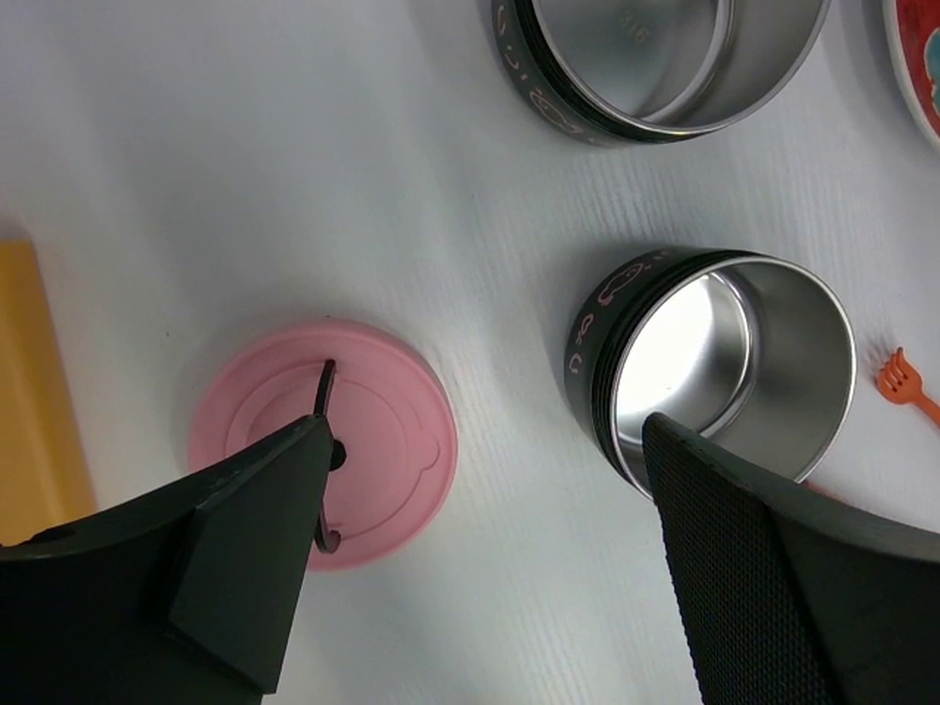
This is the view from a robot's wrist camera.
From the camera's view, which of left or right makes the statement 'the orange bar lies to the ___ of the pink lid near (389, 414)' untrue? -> Right.
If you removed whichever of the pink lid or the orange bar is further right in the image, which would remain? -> The orange bar.
